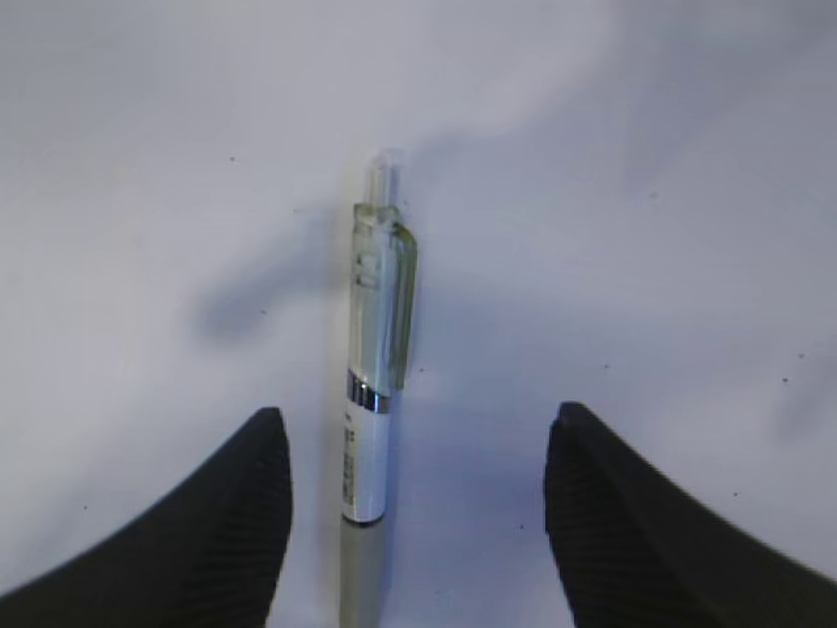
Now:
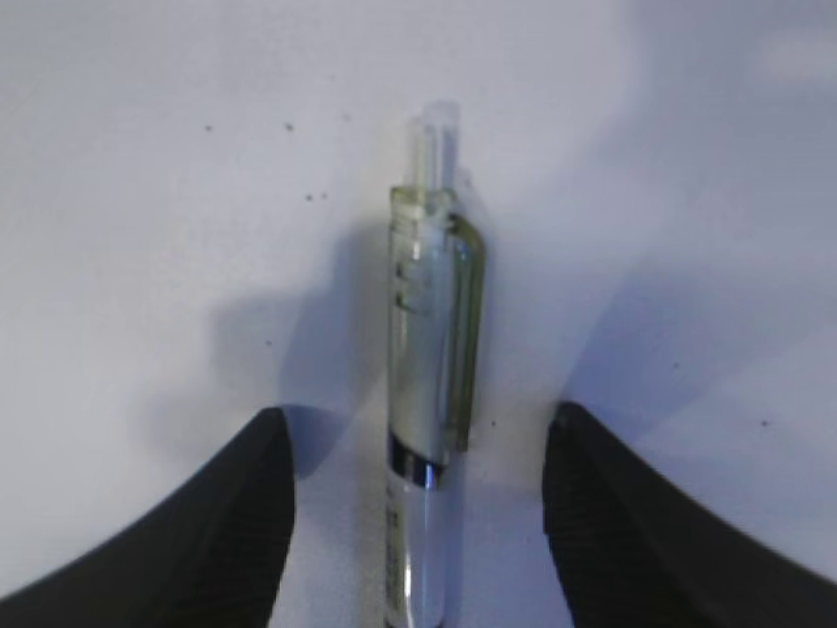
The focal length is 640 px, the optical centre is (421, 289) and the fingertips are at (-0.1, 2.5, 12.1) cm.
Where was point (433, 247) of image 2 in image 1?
[382, 245]
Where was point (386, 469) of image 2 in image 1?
[346, 400]
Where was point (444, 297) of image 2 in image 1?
[389, 277]
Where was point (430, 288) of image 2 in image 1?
[380, 271]
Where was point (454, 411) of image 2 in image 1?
[394, 357]
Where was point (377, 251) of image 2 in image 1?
[343, 247]
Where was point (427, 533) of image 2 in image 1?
[374, 446]
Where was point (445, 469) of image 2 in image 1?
[388, 399]
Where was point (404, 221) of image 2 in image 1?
[363, 227]
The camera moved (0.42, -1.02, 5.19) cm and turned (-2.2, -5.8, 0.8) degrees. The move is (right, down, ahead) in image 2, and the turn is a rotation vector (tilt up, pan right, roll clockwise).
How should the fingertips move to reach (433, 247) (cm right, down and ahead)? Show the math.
In image 1: (382, 245)
Lens distortion: small
Corrected for the turn = (382, 245) rotated by (2.2, 5.8, -0.8) degrees = (446, 220)
Disparity in y = 220 − 247 = -27 px
Pixels from centre = 220 − 289 = -69 px
Depth = (focal length × move down − pixels from centre × move ahead) / disparity = (640 × (-1.02) − (-69) × 5.19) / (-27) = (-652.8 − (-358.11)) / (-27) = -294.69 / (-27) = 10.9 cm
Right of the camera = (x − centre x) × depth / focal length = (433 − 421) × 10.9 / 640 = 0.2 cm
Down from the camera = (y − centre y) × depth / focal length = (247 − 289) × 10.9 / 640 = -0.7 cm
From the fingertips = (right, down, depth) − fingertips = (0.2, -0.7, 10.9) − (-0.1, 2.5, 12.1) = (0.3, -3.2, -1.2) cm
Would closing now pinch that exact spot? no
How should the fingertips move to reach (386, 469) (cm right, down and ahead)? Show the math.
In image 1: (346, 400)
Lens distortion: small
Corrected for the turn = (346, 400) rotated by (2.2, 5.8, -0.8) degrees = (413, 375)
Disparity in y = 375 − 469 = -94 px
Pixels from centre = 375 − 289 = 86 px
Depth = (focal length × move down − pixels from centre × move ahead) / disparity = (640 × (-1.02) − 86 × 5.19) / (-94) = (-652.8 − 446.34) / (-94) = -1099.14 / (-94) = 11.7 cm
Right of the camera = (x − centre x) × depth / focal length = (386 − 421) × 11.7 / 640 = -0.6 cm
Down from the camera = (y − centre y) × depth / focal length = (469 − 289) × 11.7 / 640 = 3.3 cm
From the fingertips = (right, down, depth) − fingertips = (-0.6, 3.3, 11.7) − (-0.1, 2.5, 12.1) = (-0.5, 0.8, -0.4) cm
Would closing now pinch that exact spot? yes
